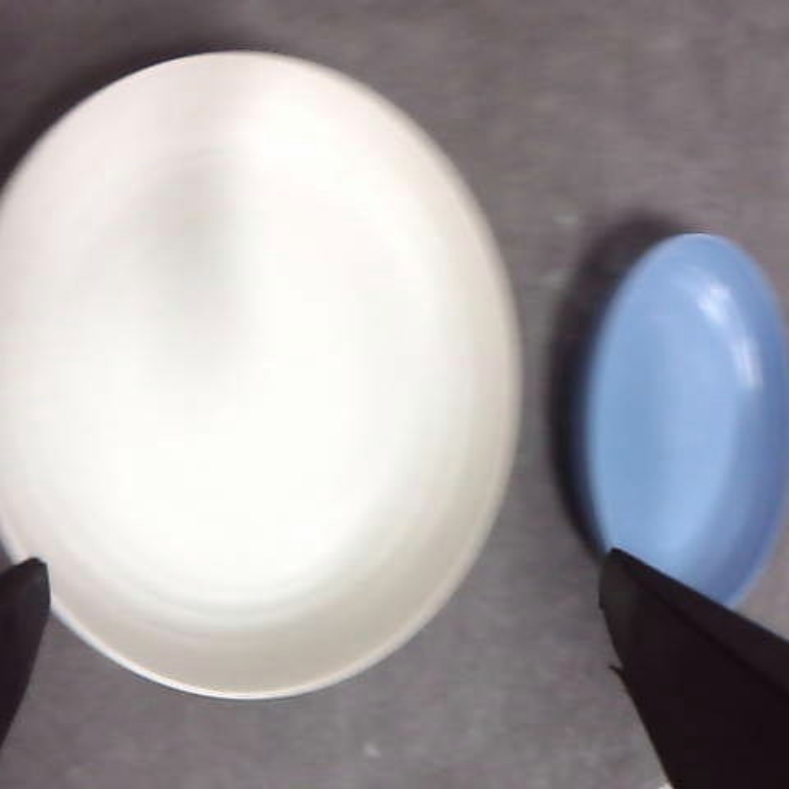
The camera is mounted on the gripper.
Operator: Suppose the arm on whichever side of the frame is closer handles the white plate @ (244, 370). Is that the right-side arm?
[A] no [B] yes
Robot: A
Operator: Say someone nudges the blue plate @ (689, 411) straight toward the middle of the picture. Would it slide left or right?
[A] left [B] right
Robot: A
